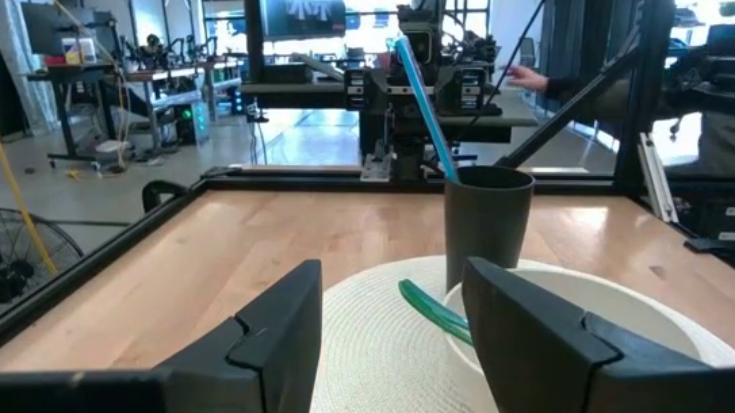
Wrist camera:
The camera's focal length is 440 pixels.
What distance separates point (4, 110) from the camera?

15.5 feet

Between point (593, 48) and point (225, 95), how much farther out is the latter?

4.9 feet

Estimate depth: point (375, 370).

1.1 feet

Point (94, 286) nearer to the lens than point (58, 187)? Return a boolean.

true

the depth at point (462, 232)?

1.3 feet

